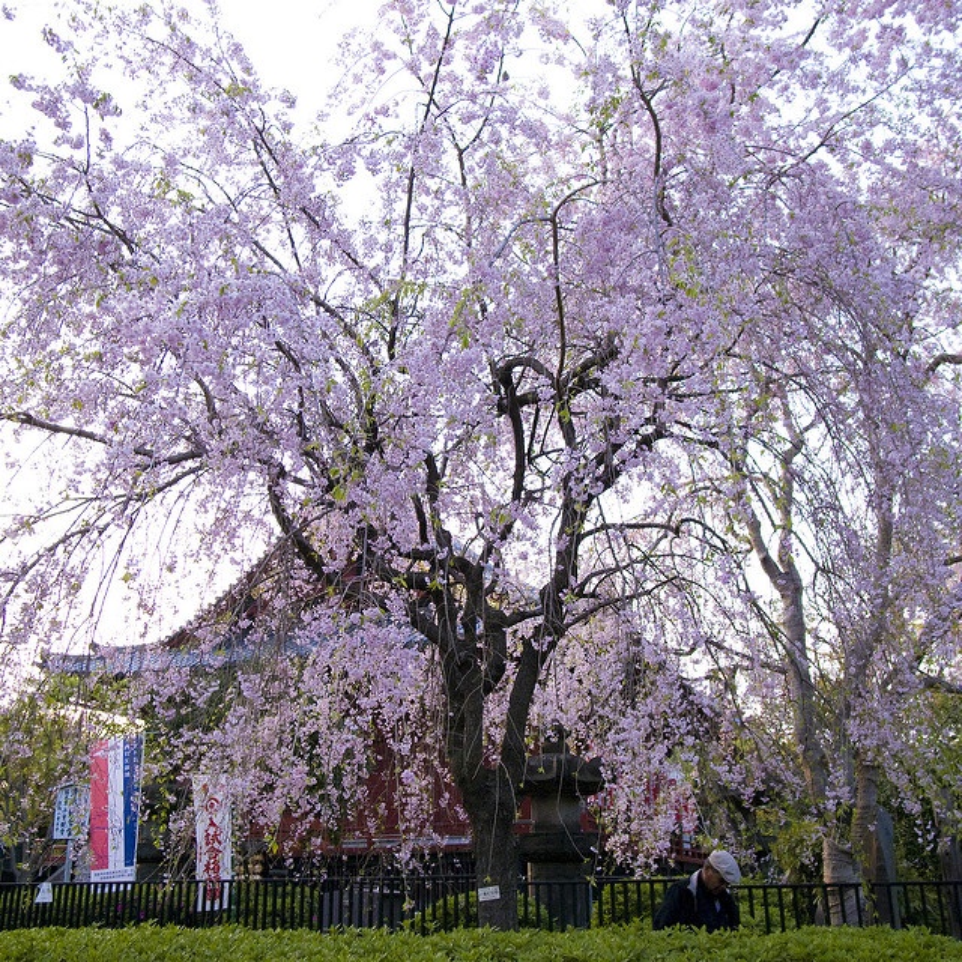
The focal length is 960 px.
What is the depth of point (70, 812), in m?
6.730
